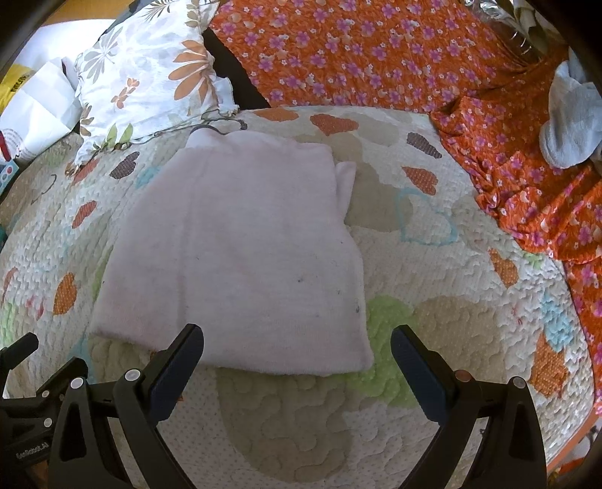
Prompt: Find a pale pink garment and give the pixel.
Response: (233, 256)

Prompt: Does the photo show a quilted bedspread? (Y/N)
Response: Y

